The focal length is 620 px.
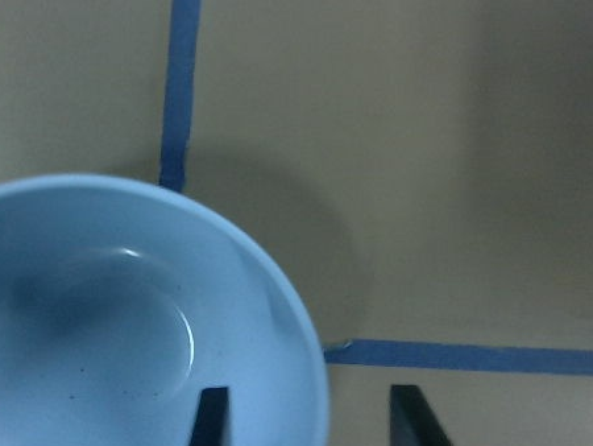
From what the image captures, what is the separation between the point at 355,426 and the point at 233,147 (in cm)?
11.8

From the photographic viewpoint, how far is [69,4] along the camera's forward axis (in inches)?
8.07

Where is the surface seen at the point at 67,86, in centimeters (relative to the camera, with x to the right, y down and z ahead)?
(-7.9, -4.7, 20.9)

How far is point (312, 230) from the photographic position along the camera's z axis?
228 millimetres

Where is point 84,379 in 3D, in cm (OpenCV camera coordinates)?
(-7.5, 5.5, 21.8)

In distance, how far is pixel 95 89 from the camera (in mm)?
210

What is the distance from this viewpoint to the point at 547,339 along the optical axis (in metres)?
0.25

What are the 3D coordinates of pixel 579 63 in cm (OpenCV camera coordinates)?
(10.4, -5.9, 23.0)

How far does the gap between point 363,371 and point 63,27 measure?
166mm

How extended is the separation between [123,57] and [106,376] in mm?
113

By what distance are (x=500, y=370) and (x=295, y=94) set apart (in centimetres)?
13.3

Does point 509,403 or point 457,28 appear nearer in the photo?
point 457,28

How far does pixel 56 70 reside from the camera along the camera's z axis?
20.8 centimetres

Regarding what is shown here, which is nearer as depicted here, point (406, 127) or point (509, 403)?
point (406, 127)

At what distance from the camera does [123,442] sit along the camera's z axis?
8.72 inches

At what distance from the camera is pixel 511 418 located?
0.824ft

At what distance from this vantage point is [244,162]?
221 mm

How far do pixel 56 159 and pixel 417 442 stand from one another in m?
0.15

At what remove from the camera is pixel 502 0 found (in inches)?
8.77

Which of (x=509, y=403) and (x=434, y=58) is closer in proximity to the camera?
(x=434, y=58)

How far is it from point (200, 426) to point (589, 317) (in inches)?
7.02
